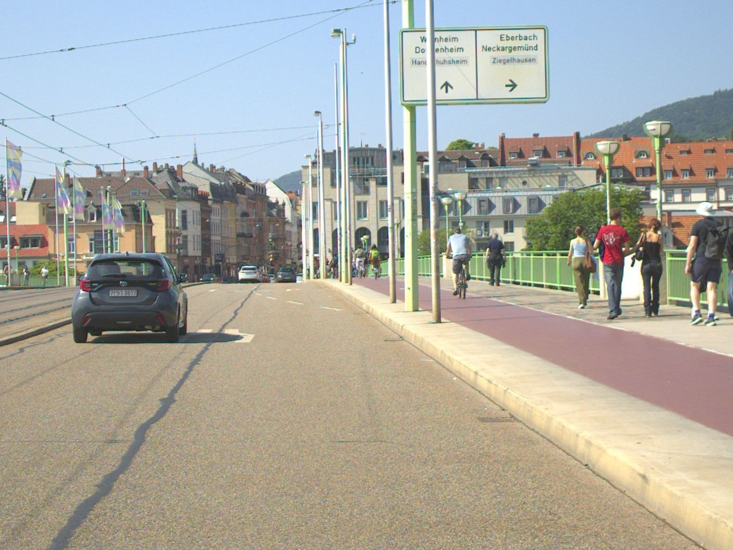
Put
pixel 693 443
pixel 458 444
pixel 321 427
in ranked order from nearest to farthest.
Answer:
pixel 693 443, pixel 458 444, pixel 321 427

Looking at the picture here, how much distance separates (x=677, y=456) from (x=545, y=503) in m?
1.08

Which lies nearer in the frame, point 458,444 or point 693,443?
point 693,443

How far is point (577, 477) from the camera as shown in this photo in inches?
445

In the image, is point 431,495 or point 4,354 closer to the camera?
point 431,495

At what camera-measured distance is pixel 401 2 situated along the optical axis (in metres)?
42.8

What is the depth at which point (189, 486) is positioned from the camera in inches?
433

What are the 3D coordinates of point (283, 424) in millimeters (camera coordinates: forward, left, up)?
(14688, 692, -1229)

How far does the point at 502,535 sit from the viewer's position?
920cm

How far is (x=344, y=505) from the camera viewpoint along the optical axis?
403 inches

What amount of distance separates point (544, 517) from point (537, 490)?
106 cm

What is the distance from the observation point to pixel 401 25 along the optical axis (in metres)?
42.6

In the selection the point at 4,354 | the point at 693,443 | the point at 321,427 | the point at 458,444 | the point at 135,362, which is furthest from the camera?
the point at 4,354

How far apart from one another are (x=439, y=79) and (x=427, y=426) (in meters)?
22.3

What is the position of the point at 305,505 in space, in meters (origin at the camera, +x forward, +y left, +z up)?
(10.16, 0.35, -1.31)

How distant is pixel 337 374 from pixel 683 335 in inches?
198

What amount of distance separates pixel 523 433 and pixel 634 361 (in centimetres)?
460

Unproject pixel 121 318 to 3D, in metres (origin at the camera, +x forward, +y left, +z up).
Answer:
(28.42, 3.94, -0.70)

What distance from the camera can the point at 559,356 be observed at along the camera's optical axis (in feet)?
64.8

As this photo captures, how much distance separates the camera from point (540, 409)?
15.2 m

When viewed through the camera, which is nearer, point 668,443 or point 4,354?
point 668,443

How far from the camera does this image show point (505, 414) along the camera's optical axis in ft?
51.3

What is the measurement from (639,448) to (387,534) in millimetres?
2761
